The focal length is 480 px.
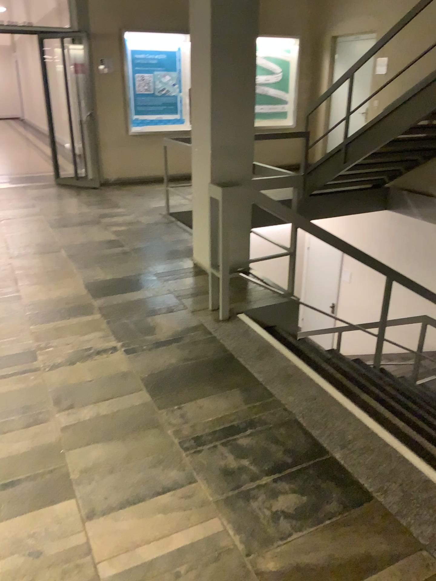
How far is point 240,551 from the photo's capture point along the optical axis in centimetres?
165

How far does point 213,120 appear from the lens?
3.59m

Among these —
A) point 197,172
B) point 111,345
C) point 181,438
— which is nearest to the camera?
point 181,438

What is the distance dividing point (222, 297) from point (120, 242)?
1.98 m

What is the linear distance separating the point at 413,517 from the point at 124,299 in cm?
241

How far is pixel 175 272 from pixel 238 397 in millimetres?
1843

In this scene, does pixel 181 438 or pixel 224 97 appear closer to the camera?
pixel 181 438

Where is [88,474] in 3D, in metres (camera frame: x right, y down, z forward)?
(-0.52, 0.77, 1.97)

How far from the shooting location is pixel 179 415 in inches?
91.8

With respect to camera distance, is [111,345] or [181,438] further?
[111,345]

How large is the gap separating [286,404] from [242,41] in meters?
2.52

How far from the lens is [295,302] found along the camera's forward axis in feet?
12.0

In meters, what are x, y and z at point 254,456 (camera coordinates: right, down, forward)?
(0.16, 0.74, 2.08)

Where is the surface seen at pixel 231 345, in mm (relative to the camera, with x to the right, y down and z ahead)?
(90, 375, 2971)

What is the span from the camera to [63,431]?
7.27 ft

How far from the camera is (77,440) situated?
2160mm

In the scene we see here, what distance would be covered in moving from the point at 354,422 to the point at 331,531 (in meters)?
0.64

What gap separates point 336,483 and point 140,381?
1.15m

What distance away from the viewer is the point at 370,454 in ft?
6.88

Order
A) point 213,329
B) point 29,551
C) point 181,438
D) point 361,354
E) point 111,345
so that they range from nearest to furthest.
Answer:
point 29,551 → point 181,438 → point 111,345 → point 213,329 → point 361,354

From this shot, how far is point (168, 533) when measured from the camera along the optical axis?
67.4 inches

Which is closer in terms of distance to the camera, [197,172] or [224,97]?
[224,97]

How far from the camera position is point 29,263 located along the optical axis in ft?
14.1
